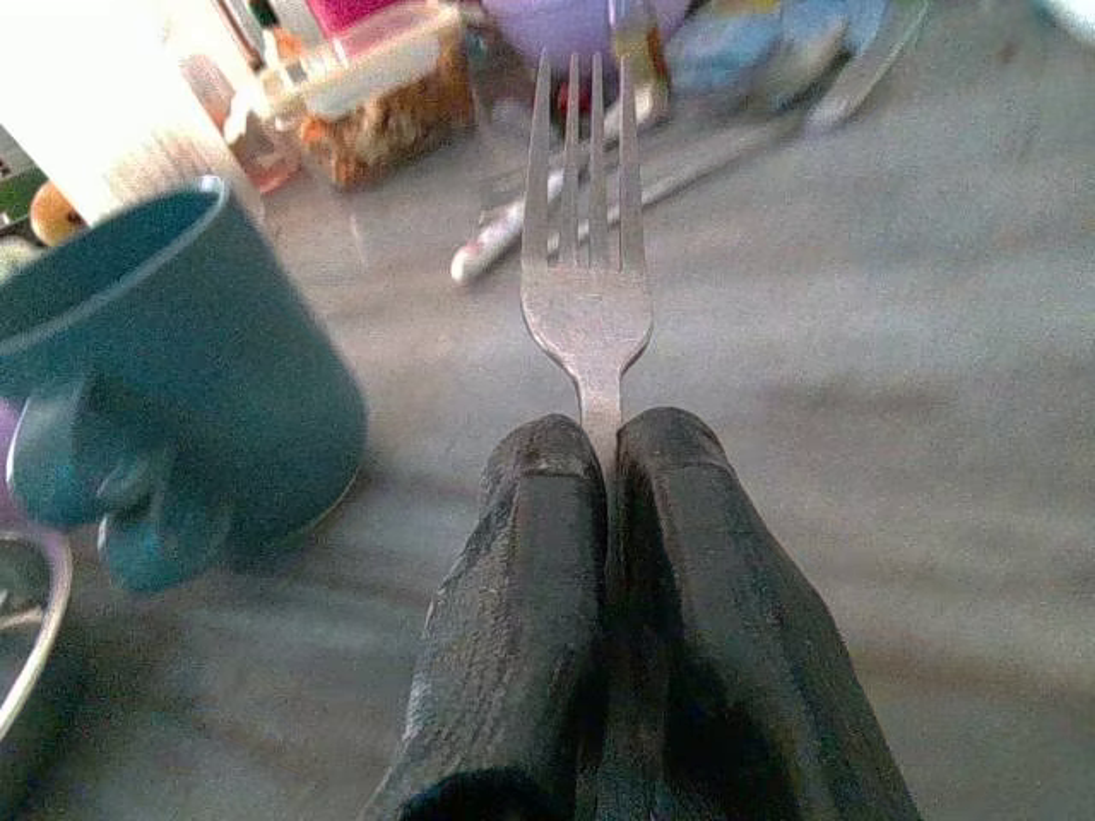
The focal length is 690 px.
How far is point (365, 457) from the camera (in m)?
0.232
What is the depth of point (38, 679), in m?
0.171
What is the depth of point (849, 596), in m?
0.140
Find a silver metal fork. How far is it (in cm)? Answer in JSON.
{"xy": [587, 307], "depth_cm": 11.8}
